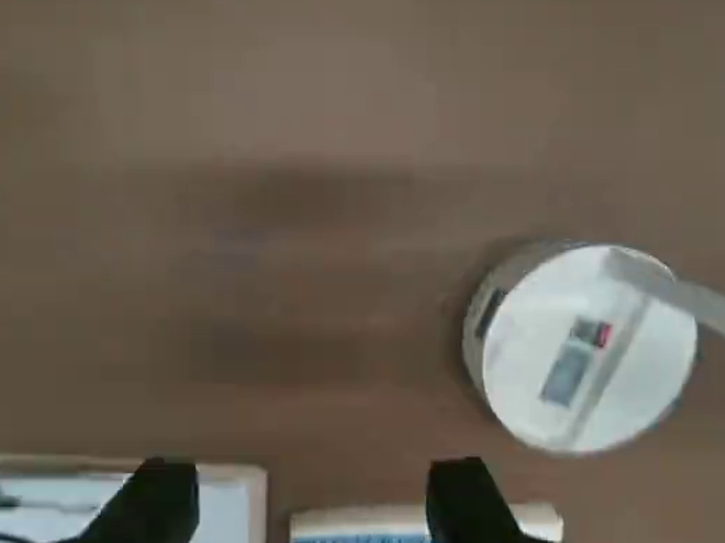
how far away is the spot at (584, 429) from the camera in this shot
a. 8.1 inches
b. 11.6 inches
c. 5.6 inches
b.
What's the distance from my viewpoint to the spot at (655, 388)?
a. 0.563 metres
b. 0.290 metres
b.
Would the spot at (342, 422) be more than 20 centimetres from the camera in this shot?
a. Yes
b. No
a.
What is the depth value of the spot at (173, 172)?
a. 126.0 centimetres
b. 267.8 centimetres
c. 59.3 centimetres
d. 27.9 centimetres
d.
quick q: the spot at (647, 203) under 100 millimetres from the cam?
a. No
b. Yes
a.
